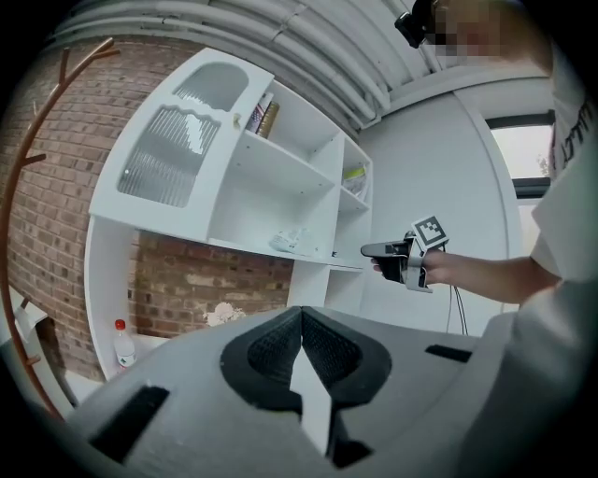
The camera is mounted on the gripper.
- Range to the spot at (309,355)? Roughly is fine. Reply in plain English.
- The spot at (309,355) lies at roughly 91 millimetres from the camera.
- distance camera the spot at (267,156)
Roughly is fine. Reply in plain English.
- Seen from the camera, the spot at (267,156) lies at a depth of 432 millimetres.
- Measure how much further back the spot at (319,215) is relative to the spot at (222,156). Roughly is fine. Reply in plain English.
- The depth gap between the spot at (222,156) and the farther spot at (319,215) is 306 millimetres.
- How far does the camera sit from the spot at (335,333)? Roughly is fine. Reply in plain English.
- The spot at (335,333) appears at a camera distance of 70 millimetres.
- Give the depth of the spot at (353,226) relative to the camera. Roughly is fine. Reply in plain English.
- From the look of it, the spot at (353,226) is 769 millimetres from the camera.
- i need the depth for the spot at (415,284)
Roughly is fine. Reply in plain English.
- The estimated depth of the spot at (415,284) from the camera is 241 millimetres.
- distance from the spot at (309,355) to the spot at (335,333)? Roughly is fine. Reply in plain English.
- The actual distance between the spot at (309,355) and the spot at (335,333) is close to 44 millimetres.
